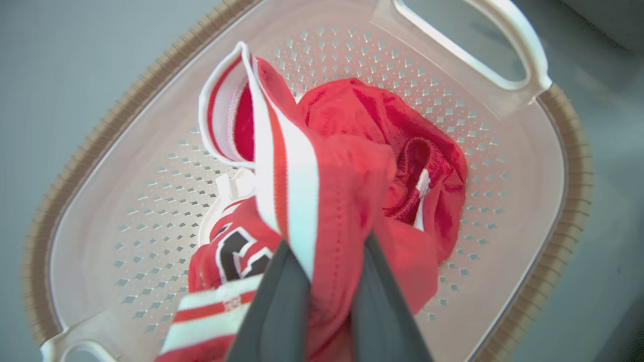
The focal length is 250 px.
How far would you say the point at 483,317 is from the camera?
0.468 ft

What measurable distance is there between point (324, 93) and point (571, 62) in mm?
309

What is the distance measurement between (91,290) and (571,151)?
29.9 cm

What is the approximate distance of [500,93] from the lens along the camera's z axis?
0.502 ft

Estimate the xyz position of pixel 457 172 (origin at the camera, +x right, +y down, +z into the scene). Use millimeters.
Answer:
(125, -1, 227)

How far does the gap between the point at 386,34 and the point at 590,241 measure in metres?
0.312

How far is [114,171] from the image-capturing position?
0.480 feet

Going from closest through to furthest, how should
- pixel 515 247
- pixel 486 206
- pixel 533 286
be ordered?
pixel 533 286, pixel 515 247, pixel 486 206

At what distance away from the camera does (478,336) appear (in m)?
0.136

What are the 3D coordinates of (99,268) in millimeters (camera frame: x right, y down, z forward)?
(-145, 62, 154)

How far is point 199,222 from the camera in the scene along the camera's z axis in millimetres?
239

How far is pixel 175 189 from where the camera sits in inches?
7.70

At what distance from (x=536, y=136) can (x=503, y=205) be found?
0.186 feet

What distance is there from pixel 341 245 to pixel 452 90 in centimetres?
16.5

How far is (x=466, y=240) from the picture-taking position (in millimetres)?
203

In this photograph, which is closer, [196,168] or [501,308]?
[501,308]

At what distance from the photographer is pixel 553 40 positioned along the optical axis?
285mm

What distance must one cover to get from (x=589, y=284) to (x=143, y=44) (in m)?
0.613

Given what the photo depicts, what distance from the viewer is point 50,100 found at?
32.4 cm

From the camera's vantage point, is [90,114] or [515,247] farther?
[90,114]

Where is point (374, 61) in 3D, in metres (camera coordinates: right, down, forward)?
(0.044, -0.095, 0.207)

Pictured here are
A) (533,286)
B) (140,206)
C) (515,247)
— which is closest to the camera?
(533,286)

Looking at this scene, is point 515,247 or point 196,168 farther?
point 196,168
